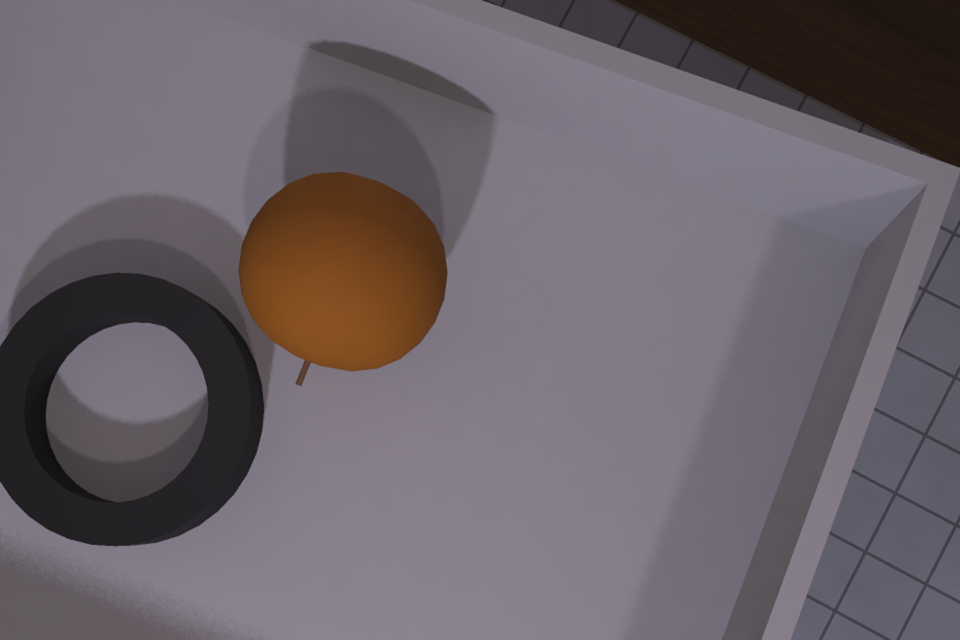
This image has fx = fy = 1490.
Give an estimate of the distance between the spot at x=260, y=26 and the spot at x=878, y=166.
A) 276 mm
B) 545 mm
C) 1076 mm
A) 276 mm

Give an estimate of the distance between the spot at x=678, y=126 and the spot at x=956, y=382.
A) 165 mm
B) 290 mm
A) 165 mm

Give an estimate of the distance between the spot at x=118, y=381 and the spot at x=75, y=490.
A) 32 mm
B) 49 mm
B) 49 mm

